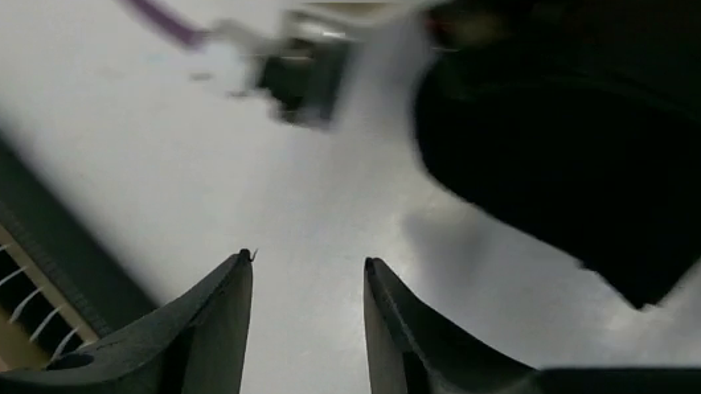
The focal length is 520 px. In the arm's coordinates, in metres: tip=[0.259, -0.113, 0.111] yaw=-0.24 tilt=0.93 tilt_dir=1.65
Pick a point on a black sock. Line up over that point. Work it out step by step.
Black sock: pixel (594, 150)
Spot straight below the gripper: (399, 242)
Error right in the image: about 0.080 m
Error up in the image: about 0.041 m
Image right, in the arm's axes = (cos(yaw), sin(yaw)) = (cos(-0.24), sin(-0.24)) = (0.971, -0.238)
Image up, in the arm's axes = (-sin(yaw), cos(yaw)) = (0.238, 0.971)
Move = error right * image right + error up * image up = 0.080 * (0.971, -0.238) + 0.041 * (0.238, 0.971) = (0.087, 0.021) m
Goal = tip + move = (0.259, -0.113) + (0.087, 0.021) = (0.346, -0.092) m
Length of the move = sqrt(0.087^2 + 0.021^2) = 0.089 m
Lined up before the move (within 0.02 m)? 0.089 >= 0.02, so no
